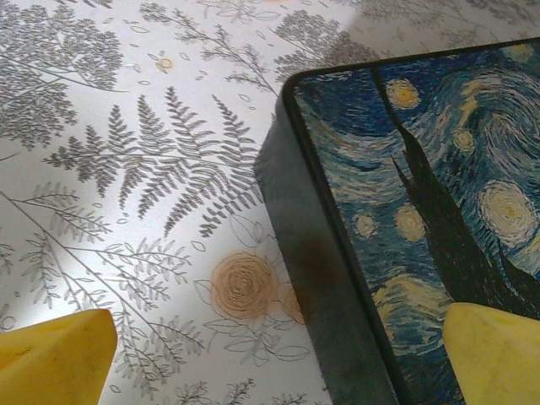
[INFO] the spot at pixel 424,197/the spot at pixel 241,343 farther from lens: spot at pixel 241,343
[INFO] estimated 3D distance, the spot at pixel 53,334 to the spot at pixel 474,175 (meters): 0.170
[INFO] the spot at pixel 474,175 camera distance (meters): 0.152
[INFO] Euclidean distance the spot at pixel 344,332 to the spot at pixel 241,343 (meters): 0.070
